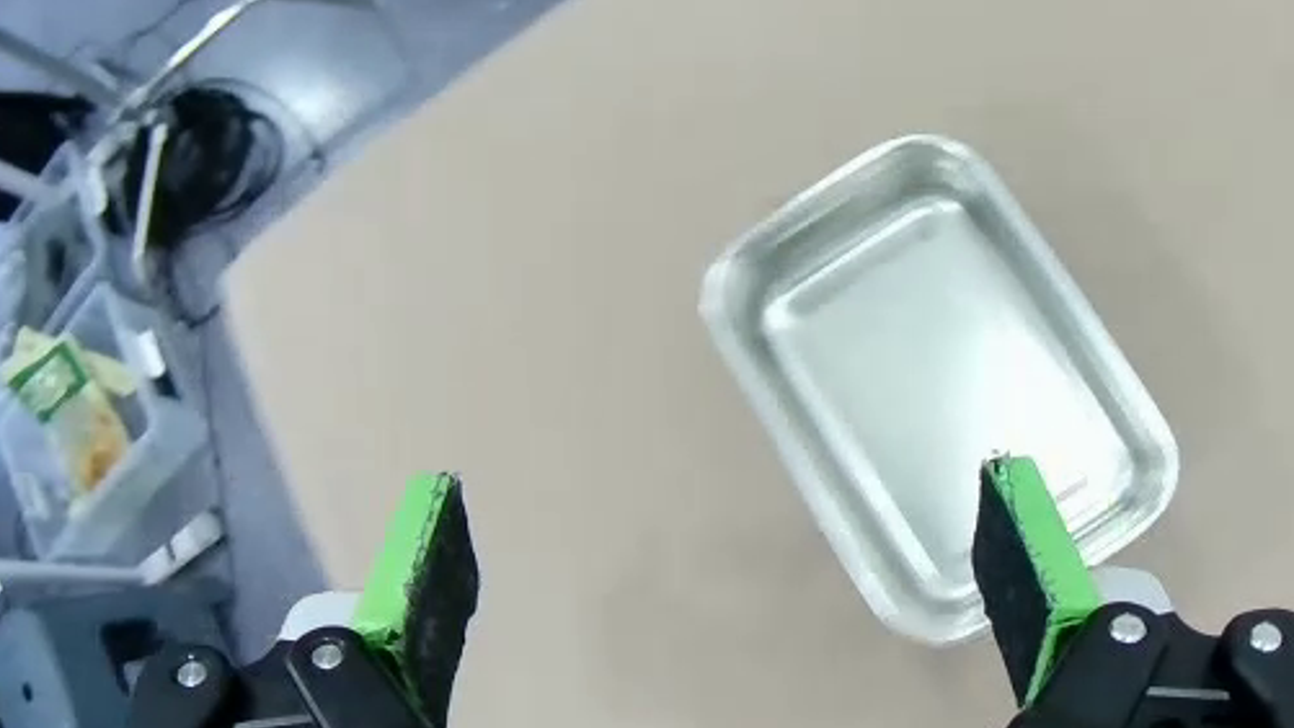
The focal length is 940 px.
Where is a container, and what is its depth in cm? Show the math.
Position in the image: (907, 336)
Edges: (793, 479), (1080, 294)
Apparent size = sqrt((1080 - 793)^2 + (479 - 294)^2) = 341 px
Physical size ≈ 14.2 cm
Distance from the camera = focal length * physical size / apparent size = 940 * 14.2 / 341 = 39.1 cm
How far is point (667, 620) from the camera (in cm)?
41.1
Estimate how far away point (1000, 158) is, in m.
0.417
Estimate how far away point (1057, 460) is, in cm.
38.1
